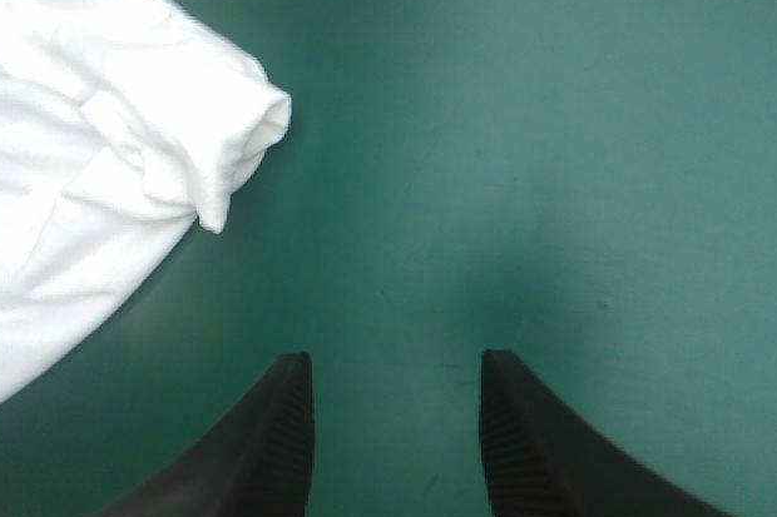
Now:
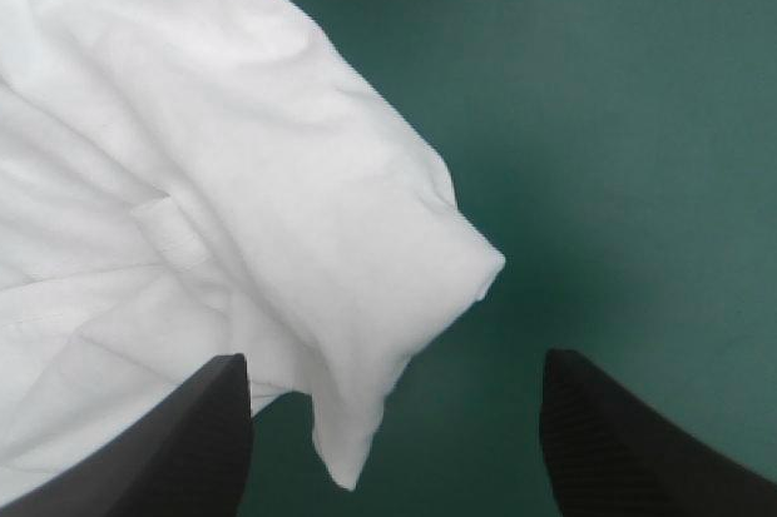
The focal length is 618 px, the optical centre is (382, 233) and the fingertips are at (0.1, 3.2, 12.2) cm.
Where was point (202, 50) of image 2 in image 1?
[109, 25]
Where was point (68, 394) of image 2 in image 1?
[58, 237]
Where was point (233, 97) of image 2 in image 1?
[126, 41]
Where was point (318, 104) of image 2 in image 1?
[173, 35]
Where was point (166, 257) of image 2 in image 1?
[101, 133]
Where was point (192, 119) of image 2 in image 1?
[104, 53]
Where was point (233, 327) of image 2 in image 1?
[146, 173]
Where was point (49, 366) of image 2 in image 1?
[46, 222]
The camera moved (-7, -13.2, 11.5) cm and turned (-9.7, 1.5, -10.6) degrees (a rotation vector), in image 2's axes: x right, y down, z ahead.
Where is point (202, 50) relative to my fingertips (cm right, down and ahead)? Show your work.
Match in image 1: (109, 25)
Lens distortion: small
With the camera's turn undone = (109, 25) rotated by (9.7, -1.5, 10.6) degrees = (123, -157)
Disparity in y = -157 - 50 = -207 px
Pixels from centre = -157 - 233 = -390 px
Depth = (focal length * move down - pixels from centre * move ahead) / disparity = (618 * (-13.2) - (-390) * 11.5) / (-207) = (-8157.6 - (-4485)) / (-207) = -3672.6 / (-207) = 17.7 cm
Right of the camera = (x - centre x) * depth / focal length = (202 - 382) * 17.7 / 618 = -5.2 cm
Down from the camera = (y - centre y) * depth / focal length = (50 - 233) * 17.7 / 618 = -5.2 cm
From the fingertips = (right, down, depth) - fingertips = (-5.2, -5.2, 17.7) - (0.1, 3.2, 12.2) = (-5.3, -8.4, 5.5) cm
Between the fingers? no
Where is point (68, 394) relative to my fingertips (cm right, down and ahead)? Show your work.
Match in image 1: (58, 237)
Lens distortion: small
With the camera's turn undone = (58, 237) rotated by (9.7, -1.5, 10.6) degrees = (45, 67)
Disparity in y = 67 - 394 = -327 px
Pixels from centre = 67 - 233 = -166 px
Depth = (focal length * move down - pixels from centre * move ahead) / disparity = (618 * (-13.2) - (-166) * 11.5) / (-327) = (-8157.6 - (-1909)) / (-327) = -6248.6 / (-327) = 19.1 cm
Right of the camera = (x - centre x) * depth / focal length = (68 - 382) * 19.1 / 618 = -9.7 cm
Down from the camera = (y - centre y) * depth / focal length = (394 - 233) * 19.1 / 618 = 5.0 cm
From the fingertips = (right, down, depth) - fingertips = (-9.7, 5.0, 19.1) - (0.1, 3.2, 12.2) = (-9.8, 1.8, 6.9) cm
Between the fingers? no
